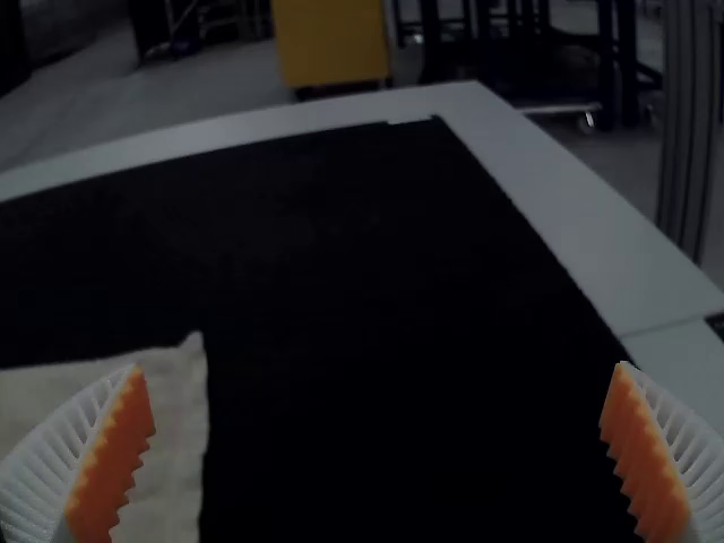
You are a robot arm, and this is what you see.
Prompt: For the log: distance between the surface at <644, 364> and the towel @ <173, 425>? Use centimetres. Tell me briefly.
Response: 31.9 centimetres

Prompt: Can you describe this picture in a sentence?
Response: A gripper's two ribbed fingers with orange pads reach over a black surface with a pale border, with a light cloth on the left and a dim room with a yellow object and dark-legged furniture behind.

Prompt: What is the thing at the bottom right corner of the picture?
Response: A ribbed gripper finger

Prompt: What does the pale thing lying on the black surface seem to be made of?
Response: It looks like it's made of fabric.

